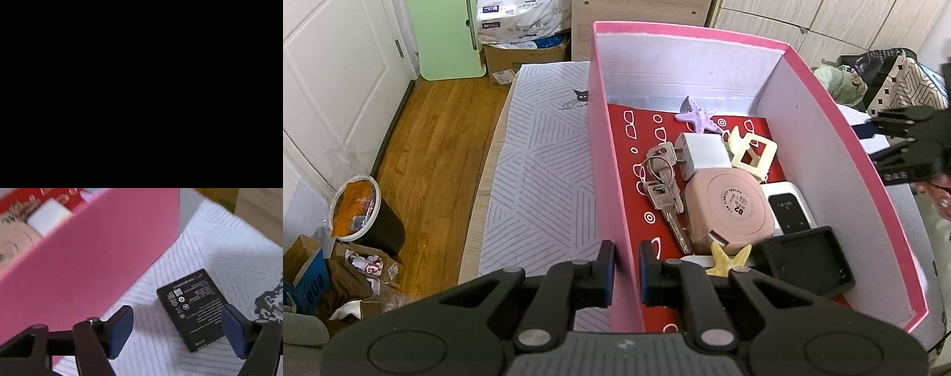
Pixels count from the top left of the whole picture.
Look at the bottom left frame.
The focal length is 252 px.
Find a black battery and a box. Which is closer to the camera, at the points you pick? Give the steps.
Black battery: at (196, 311), depth: about 20.4 cm
Box: at (82, 265), depth: about 14.8 cm
Comparison: 14.8 < 20.4
Closer to the camera: box
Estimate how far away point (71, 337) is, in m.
0.085
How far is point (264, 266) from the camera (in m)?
0.240
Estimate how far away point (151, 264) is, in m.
0.236
